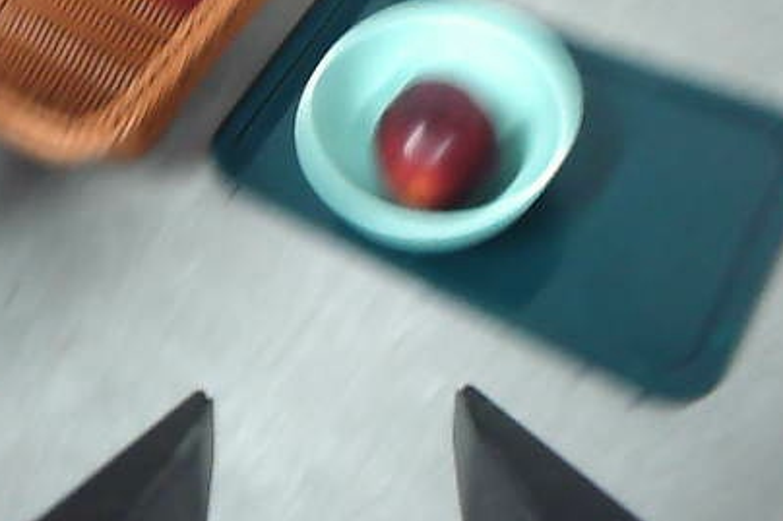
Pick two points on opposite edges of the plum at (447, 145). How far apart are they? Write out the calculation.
Actual size ≈ 5.3 cm
Edge pixels: (376, 145), (497, 145)
Apparent size = 497 - 376 = 121 px
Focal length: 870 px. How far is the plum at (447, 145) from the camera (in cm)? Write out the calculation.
Depth = focal length * actual size / apparent size = 870 * 5.3 / 121 = 38.1 cm
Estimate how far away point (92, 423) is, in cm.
40.3
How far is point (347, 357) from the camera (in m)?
0.399
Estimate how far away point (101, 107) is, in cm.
48.2
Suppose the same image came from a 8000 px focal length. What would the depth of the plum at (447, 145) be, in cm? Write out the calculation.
Depth = focal length * actual size / apparent size = 8000 * 5.3 / 121 = 350.4 cm
